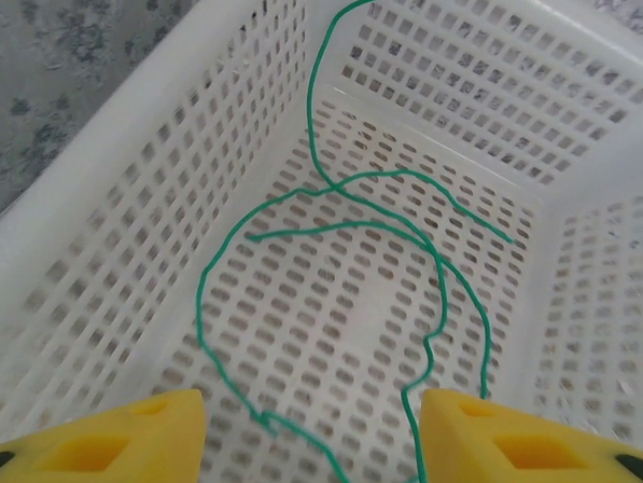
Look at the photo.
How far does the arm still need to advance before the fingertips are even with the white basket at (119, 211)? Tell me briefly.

7.4 centimeters ahead.

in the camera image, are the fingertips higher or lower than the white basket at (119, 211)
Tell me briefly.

In the camera image, the fingertips appear lower than the white basket at (119, 211).

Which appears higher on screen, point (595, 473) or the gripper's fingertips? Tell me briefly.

The gripper's fingertips are higher in the image.

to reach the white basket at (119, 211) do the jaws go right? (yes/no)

no

